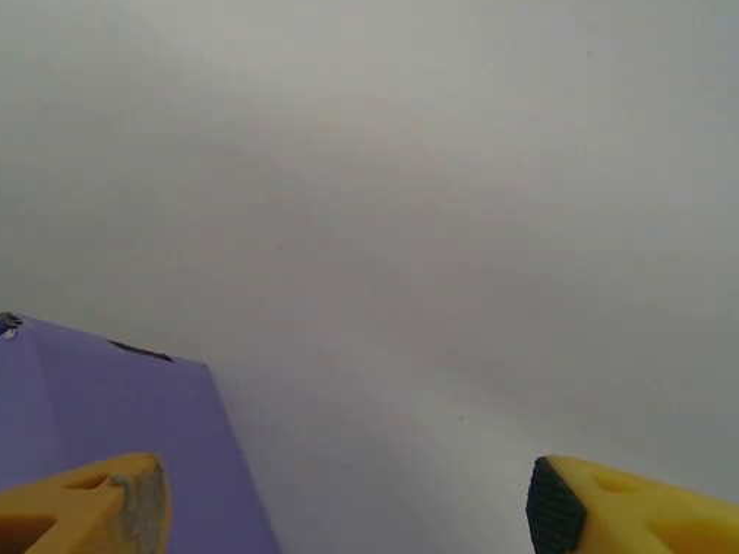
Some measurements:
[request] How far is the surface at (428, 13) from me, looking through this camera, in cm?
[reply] 22 cm.
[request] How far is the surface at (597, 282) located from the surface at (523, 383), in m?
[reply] 0.04 m.
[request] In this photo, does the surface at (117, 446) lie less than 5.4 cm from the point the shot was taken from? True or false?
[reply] False.
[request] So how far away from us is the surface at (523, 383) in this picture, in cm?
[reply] 19 cm.
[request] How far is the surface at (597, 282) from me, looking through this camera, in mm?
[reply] 194 mm.
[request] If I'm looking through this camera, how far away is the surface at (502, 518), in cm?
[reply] 18 cm.
